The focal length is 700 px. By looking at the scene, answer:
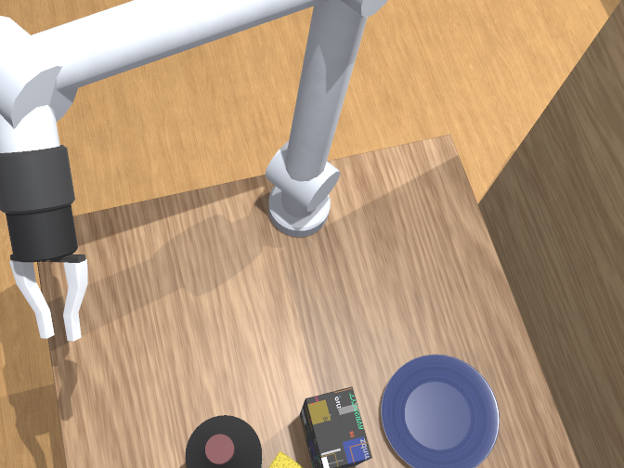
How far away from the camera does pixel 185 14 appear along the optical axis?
2.112 ft

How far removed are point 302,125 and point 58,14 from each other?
141.1 cm

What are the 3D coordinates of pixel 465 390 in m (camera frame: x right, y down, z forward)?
(0.235, 0.239, 1.072)

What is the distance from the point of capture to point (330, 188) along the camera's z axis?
1.06 m

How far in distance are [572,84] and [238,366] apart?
2.364 ft

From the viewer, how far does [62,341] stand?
3.504 ft

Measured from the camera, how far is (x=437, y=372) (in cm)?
107.7

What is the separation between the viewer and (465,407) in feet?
3.50

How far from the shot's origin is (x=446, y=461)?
1.03m

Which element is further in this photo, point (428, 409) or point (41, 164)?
point (428, 409)

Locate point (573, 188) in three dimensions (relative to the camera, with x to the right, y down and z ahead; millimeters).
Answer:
(464, -82, 1249)

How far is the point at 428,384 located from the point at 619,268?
385 mm

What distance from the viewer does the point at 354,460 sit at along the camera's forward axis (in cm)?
87.3

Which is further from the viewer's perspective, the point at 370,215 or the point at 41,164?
the point at 370,215

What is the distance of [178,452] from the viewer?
3.345 feet

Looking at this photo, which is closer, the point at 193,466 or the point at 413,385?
the point at 193,466

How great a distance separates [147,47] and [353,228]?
0.59 meters
